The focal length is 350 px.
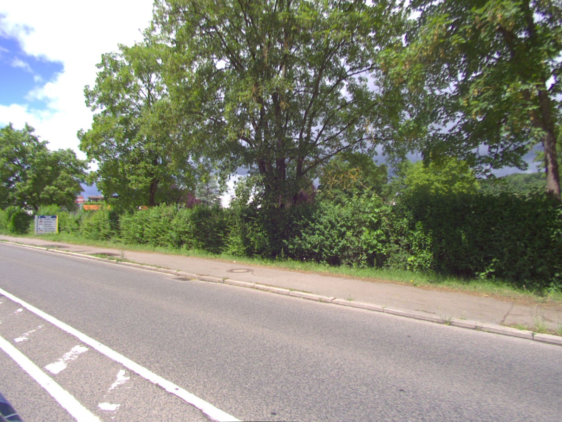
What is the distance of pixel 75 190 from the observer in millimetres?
30948

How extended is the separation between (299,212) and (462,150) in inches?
208

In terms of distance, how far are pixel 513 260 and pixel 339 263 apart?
5032 millimetres

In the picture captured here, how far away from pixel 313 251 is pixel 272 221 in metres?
1.98

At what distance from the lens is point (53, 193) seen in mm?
30841

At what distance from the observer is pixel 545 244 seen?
25.5ft

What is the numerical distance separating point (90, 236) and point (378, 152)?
57.4 ft

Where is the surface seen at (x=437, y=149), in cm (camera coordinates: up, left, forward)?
(164, -432, 999)

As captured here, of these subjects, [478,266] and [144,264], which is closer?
[478,266]

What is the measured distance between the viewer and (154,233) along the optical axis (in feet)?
56.9

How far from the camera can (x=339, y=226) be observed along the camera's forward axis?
10.8 metres

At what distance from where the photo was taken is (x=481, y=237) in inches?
336

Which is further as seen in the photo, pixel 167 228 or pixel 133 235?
pixel 133 235

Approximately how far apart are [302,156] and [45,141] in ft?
100

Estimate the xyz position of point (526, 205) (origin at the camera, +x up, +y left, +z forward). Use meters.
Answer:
(0.12, -5.29, 7.92)

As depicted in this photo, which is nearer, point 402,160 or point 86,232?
point 402,160

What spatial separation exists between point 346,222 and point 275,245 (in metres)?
2.87

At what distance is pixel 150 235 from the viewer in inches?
689

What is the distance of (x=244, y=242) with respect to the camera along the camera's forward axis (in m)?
13.2

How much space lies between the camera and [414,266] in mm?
9369

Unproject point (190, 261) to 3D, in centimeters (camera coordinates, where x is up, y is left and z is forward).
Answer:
(-167, 309, 1175)

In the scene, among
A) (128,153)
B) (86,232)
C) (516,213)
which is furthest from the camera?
(86,232)

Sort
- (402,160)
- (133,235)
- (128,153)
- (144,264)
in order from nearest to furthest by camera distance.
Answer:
1. (144,264)
2. (402,160)
3. (133,235)
4. (128,153)
